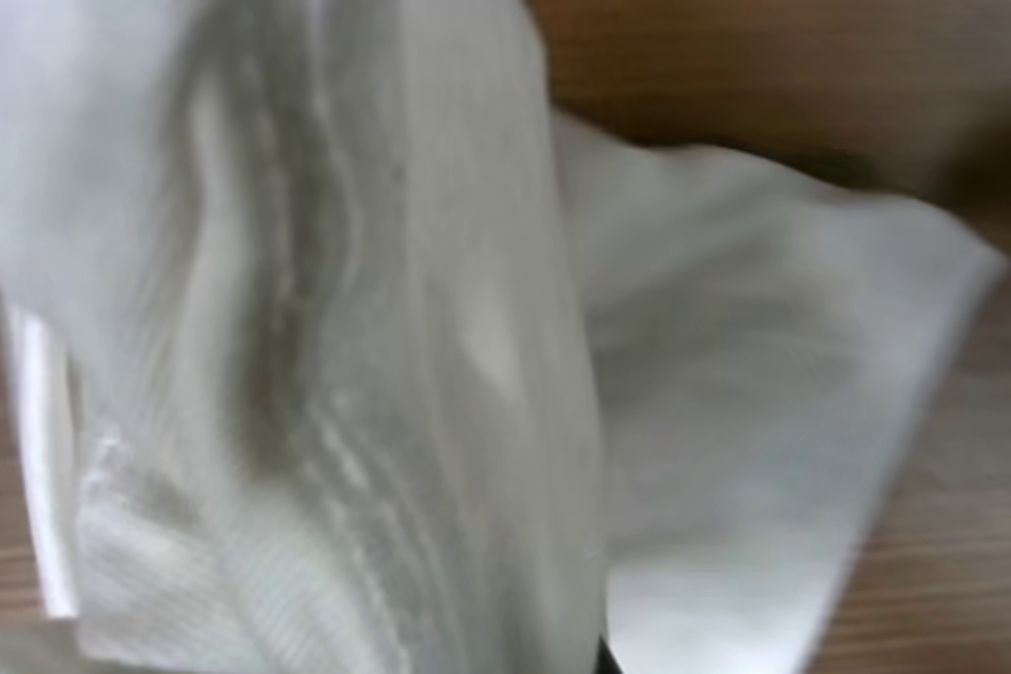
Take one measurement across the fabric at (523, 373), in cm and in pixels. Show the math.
Actual span ≈ 28.5 cm
Edges: (13, 373), (935, 373)
Apparent span = 935 − 13 = 922 px
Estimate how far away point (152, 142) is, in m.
0.175
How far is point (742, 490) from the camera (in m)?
0.228
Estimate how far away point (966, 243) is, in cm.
20.0
